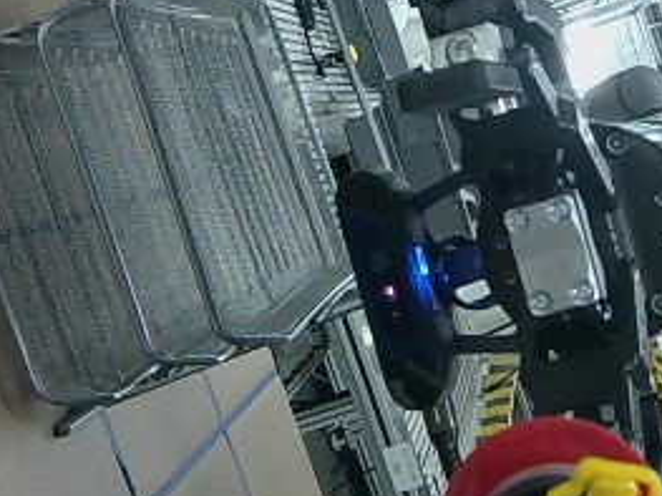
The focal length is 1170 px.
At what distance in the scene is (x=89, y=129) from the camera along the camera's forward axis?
846 mm

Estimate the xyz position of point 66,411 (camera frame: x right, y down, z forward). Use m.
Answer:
(-0.190, 0.118, 0.892)

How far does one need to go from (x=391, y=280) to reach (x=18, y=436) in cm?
51.1

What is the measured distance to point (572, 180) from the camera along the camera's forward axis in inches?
12.13

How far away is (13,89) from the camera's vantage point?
0.910 metres

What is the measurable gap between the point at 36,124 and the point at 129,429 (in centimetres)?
25.8

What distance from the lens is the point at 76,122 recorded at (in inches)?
33.11

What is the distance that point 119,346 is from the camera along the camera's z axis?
0.861 m

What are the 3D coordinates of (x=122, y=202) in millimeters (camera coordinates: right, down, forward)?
(-145, -33, 846)

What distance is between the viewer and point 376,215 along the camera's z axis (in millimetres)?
379

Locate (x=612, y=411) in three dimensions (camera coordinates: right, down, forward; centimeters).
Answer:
(7.4, 4.3, 30.4)

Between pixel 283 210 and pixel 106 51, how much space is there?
0.794ft

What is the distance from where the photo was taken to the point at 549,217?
31.0 cm

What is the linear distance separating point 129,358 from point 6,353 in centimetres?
8.2

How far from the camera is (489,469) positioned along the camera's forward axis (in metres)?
0.178

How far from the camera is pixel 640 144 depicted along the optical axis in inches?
13.33

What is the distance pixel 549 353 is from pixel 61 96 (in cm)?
58.5

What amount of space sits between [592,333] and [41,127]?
26.58 inches
